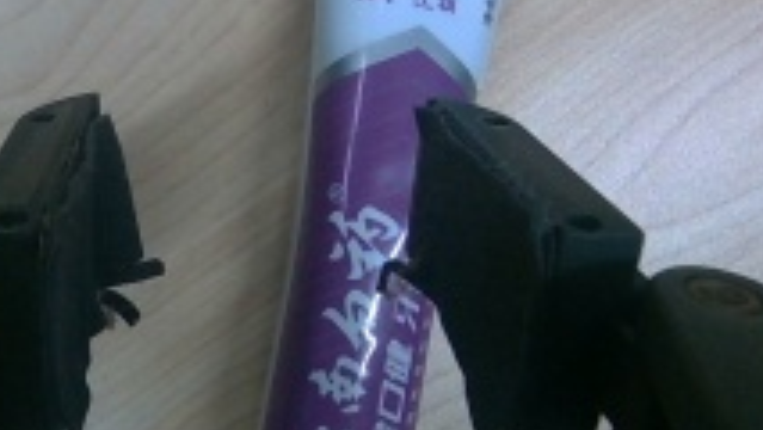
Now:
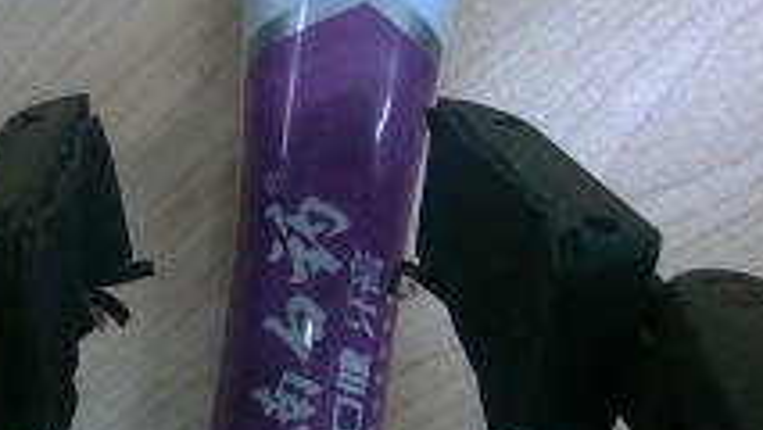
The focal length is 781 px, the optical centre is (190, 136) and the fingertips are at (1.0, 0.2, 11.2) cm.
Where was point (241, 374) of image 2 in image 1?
[300, 360]
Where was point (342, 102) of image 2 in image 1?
[396, 128]
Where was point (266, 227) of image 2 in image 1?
[329, 230]
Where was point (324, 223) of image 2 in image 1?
[379, 229]
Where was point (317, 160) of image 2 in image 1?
[373, 176]
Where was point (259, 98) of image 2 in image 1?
[325, 123]
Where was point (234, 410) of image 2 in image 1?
[291, 392]
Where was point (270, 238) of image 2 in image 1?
[332, 240]
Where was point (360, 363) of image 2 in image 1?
[403, 353]
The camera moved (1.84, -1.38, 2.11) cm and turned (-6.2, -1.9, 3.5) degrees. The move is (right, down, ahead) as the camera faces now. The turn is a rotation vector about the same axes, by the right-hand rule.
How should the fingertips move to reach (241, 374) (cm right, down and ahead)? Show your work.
Same point in image 1: (300, 360)
Lens distortion: small
With the camera's turn undone = (300, 360) rotated by (6.2, 1.9, -3.5) degrees = (334, 264)
Shift in y = 264 − 374 = -110 px
Pixels from centre = 264 − 136 = 128 px
Depth = (focal length × move down − pixels from centre × move ahead) ÷ shift = (781 × (-1.38) − 128 × 2.11) ÷ (-110) = (-1077.78 − 270.08) ÷ (-110) = -1347.86 ÷ (-110) = 12.3 cm
Right of the camera = (x − centre x) × depth ÷ focal length = (241 − 190) × 12.3 ÷ 781 = 0.8 cm
Down from the camera = (y − centre y) × depth ÷ focal length = (374 − 136) × 12.3 ÷ 781 = 3.7 cm
From the fingertips = (right, down, depth) − fingertips = (0.8, 3.7, 12.3) − (1.0, 0.2, 11.2) = (-0.2, 3.5, 1.1) cm
Between the fingers? no
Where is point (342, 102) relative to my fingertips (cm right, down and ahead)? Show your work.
Same point in image 1: (396, 128)
Lens distortion: small
With the camera's turn undone = (396, 128) rotated by (6.2, 1.9, -3.5) degrees = (422, 29)
Shift in x = 422 − 342 = 80 px
Pixels from centre = 422 − 190 = 232 px
Depth = (focal length × move right − pixels from centre × move ahead) ÷ shift = (781 × 1.84 − 232 × 2.11) ÷ 80 = (1437.04 − 489.52) ÷ 80 = 947.52 ÷ 80 = 11.8 cm
Right of the camera = (x − centre x) × depth ÷ focal length = (342 − 190) × 11.8 ÷ 781 = 2.3 cm
Down from the camera = (y − centre y) × depth ÷ focal length = (102 − 136) × 11.8 ÷ 781 = -0.5 cm
From the fingertips = (right, down, depth) − fingertips = (2.3, -0.5, 11.8) − (1.0, 0.2, 11.2) = (1.3, -0.7, 0.6) cm
Between the fingers? maybe
